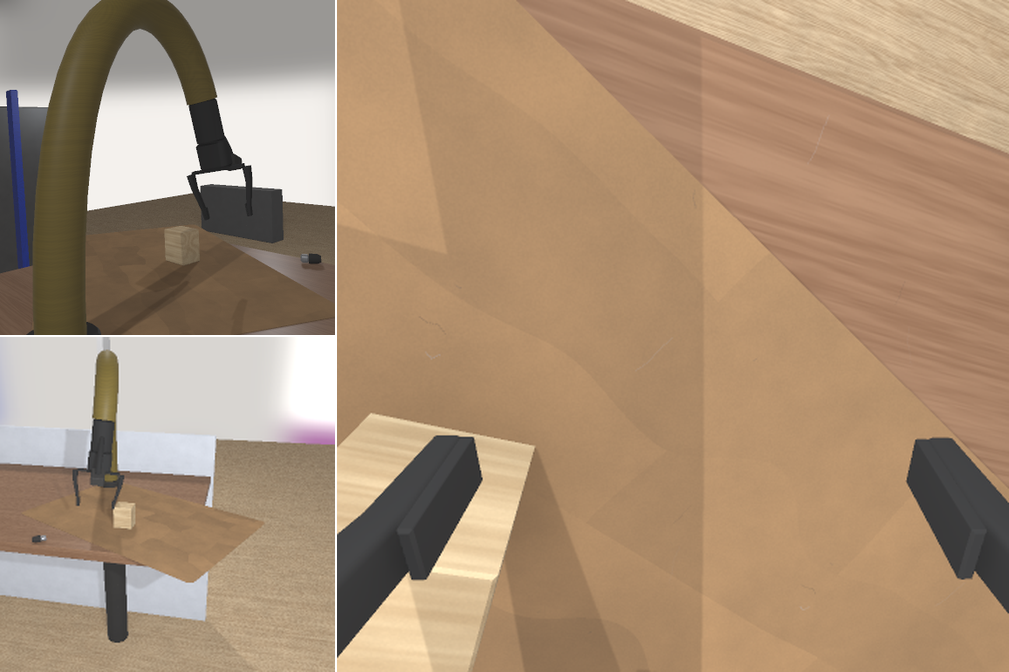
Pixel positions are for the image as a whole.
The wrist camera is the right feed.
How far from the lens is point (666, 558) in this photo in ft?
0.676

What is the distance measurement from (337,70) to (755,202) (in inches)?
4.70

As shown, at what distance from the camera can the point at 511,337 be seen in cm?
17.3

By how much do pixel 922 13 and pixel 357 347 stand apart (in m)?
0.953

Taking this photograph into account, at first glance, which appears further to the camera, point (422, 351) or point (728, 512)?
point (728, 512)

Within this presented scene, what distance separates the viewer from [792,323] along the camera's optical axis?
7.12 inches

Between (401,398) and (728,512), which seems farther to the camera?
(728,512)

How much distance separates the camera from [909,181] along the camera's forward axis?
0.170 metres

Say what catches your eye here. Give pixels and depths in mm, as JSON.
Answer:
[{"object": "block", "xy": [462, 574], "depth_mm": 126}]

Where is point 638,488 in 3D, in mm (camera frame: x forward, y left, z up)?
(195, 12, -56)

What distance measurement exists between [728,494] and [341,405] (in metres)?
0.134

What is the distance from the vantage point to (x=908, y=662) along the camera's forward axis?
0.239 m

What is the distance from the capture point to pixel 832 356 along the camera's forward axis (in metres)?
0.186

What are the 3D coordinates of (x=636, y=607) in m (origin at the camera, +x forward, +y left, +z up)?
(0.212, 0.014, -0.108)

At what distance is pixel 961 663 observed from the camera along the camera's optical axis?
0.801ft

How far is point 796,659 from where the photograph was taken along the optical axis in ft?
0.758

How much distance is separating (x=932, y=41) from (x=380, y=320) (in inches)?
37.44
